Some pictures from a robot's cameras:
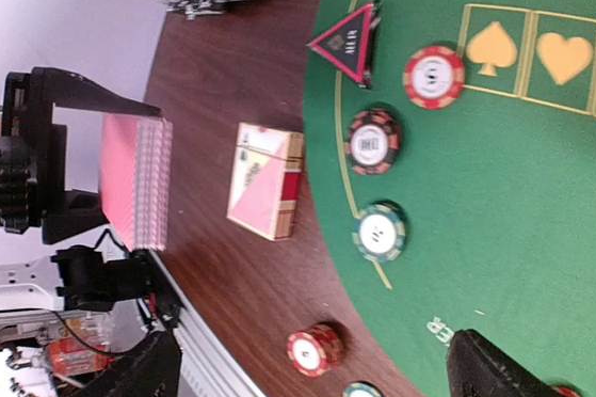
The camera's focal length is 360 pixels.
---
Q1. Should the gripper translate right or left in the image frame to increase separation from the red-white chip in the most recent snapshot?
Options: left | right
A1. left

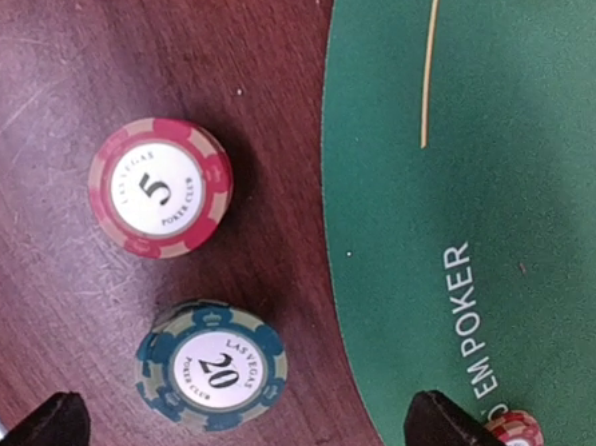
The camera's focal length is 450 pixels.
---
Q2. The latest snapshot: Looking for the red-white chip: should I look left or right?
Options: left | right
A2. left

